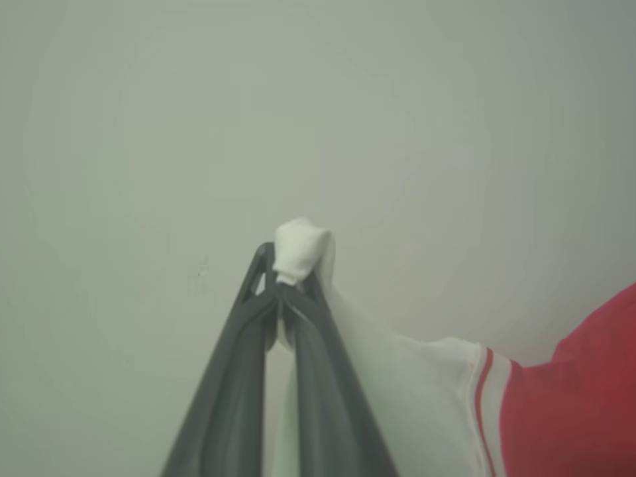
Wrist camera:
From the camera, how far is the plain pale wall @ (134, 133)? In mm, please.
322 mm
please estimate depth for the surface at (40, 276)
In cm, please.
31.1 cm
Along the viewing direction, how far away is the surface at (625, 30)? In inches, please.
14.4 in
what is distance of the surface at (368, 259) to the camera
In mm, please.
412 mm
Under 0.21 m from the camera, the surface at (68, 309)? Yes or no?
no
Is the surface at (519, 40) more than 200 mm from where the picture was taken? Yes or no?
yes
